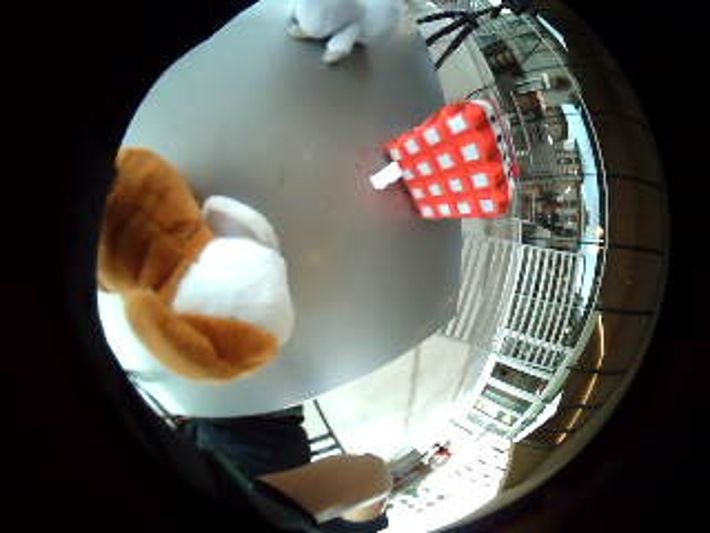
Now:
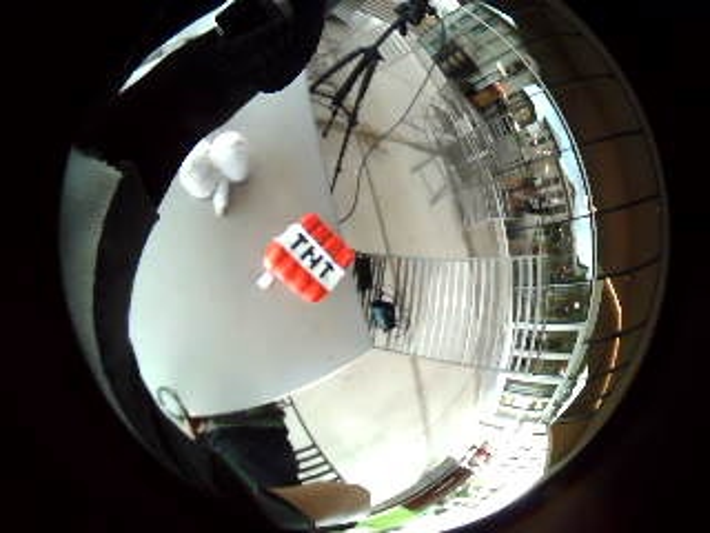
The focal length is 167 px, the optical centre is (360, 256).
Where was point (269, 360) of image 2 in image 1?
[347, 318]
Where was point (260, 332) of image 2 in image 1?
[350, 260]
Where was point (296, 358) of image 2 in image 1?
[384, 316]
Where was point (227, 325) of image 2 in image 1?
[290, 234]
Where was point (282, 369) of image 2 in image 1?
[361, 334]
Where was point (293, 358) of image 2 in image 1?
[382, 316]
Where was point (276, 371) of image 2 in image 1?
[351, 338]
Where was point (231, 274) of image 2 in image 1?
[329, 138]
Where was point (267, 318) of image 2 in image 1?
[366, 238]
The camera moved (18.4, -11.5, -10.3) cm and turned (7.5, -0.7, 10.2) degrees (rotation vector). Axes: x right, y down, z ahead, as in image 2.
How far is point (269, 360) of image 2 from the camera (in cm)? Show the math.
In image 1: (347, 318)
Lens distortion: too large to triangulate
Estimated depth ~ 27.2 cm
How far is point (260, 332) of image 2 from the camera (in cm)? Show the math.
In image 1: (350, 260)
Lens distortion: too large to triangulate
Estimated depth ~ 27.1 cm
